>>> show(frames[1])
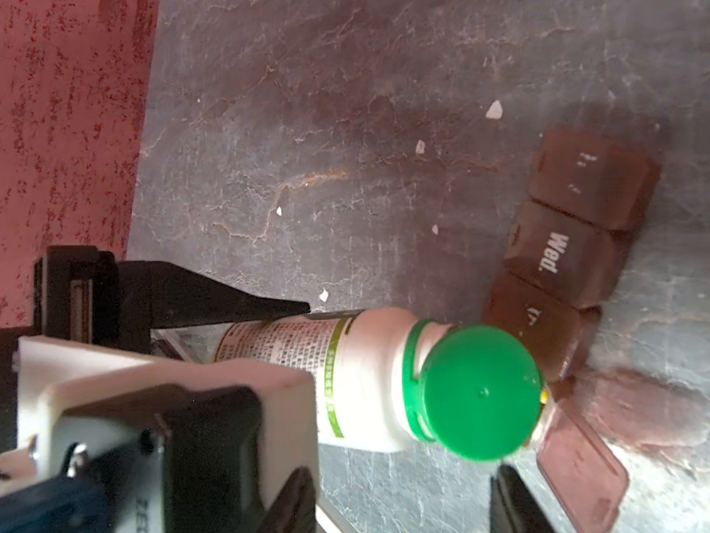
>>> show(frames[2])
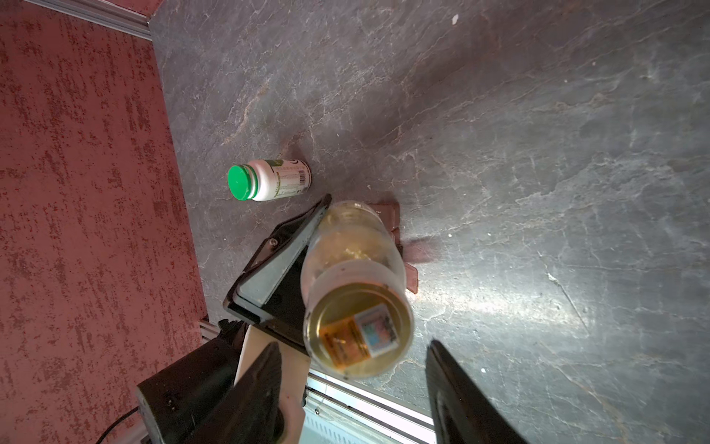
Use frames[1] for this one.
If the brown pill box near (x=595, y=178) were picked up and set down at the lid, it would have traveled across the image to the left.
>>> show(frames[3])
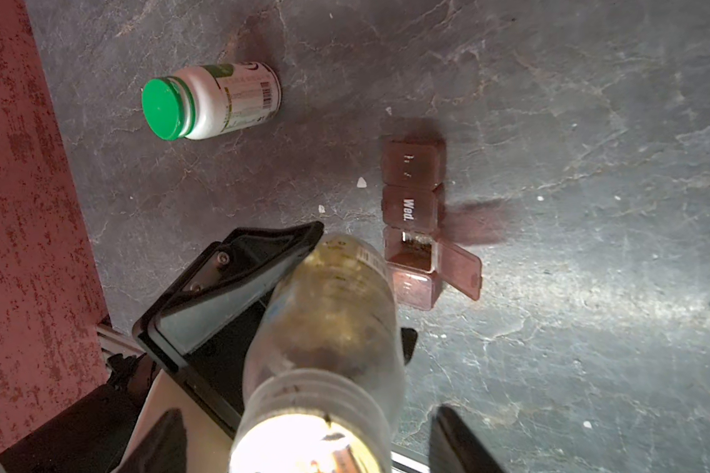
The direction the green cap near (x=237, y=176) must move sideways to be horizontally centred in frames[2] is right.
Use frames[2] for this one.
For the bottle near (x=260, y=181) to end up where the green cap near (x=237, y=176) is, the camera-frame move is 24mm left, 4mm up and 7mm back.
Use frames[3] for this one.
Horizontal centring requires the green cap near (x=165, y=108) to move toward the right.
